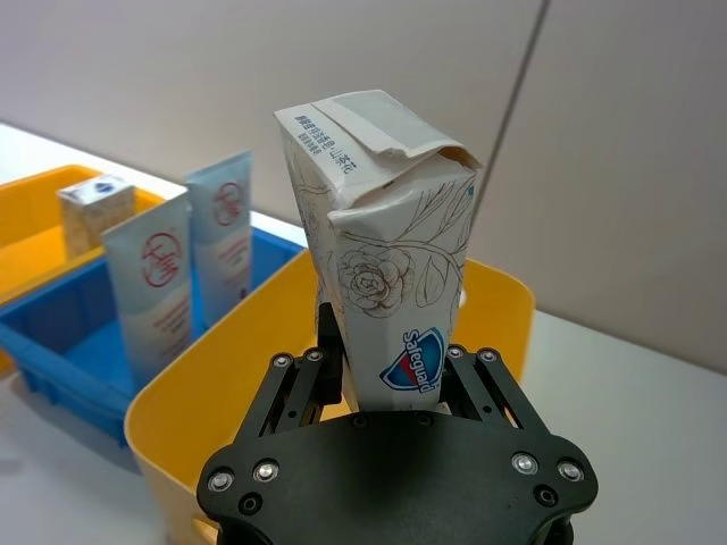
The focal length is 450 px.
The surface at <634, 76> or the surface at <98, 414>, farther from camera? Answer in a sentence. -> My answer is the surface at <634, 76>.
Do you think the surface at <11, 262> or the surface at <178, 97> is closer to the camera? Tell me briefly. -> Looks like the surface at <11, 262>.
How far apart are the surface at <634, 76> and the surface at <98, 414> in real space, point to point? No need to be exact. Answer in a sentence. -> It comes to 517 mm.
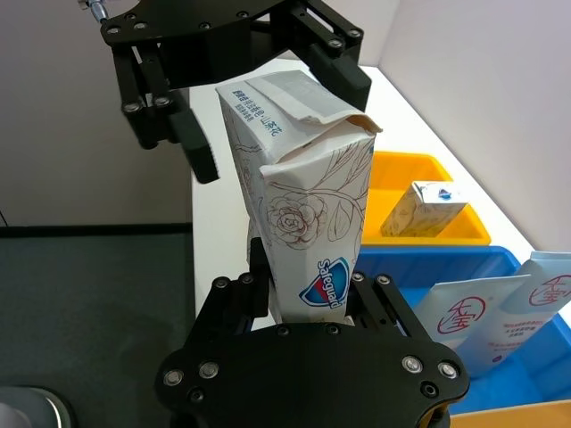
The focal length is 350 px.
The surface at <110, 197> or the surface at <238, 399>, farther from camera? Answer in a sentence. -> My answer is the surface at <110, 197>.
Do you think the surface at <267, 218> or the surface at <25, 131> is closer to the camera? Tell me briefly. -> Looks like the surface at <267, 218>.
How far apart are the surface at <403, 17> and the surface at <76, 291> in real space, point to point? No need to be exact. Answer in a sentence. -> It comes to 1243 mm.
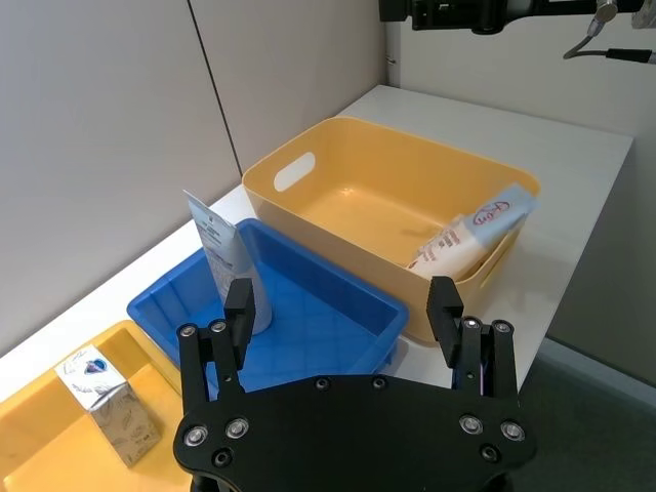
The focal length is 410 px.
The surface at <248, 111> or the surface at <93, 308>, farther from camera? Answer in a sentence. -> My answer is the surface at <248, 111>.
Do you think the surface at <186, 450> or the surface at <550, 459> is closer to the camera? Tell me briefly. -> Looks like the surface at <186, 450>.
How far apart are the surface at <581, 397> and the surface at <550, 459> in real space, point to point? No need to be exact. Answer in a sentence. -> It comes to 215 mm.
